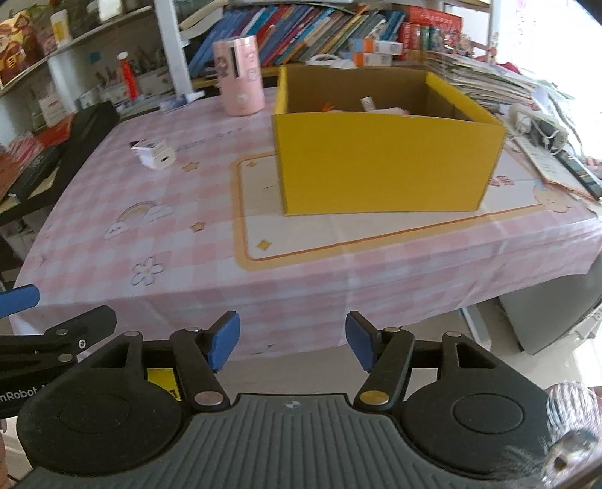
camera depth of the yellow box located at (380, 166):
25 centimeters.
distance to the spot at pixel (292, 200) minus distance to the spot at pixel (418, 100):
-9 centimeters.
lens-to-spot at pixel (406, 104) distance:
38 centimeters.
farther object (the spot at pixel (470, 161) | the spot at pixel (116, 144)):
The spot at pixel (116, 144).
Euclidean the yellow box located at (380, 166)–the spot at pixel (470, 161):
10 centimeters.
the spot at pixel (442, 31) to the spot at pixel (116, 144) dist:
96 centimeters.
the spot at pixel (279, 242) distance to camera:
28 centimeters.
